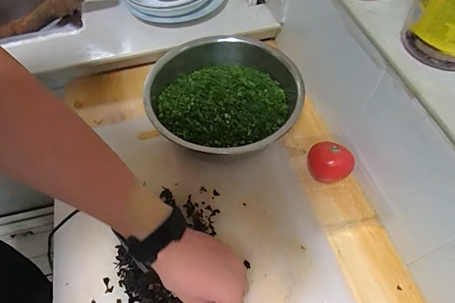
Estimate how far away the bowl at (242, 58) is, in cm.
55.9
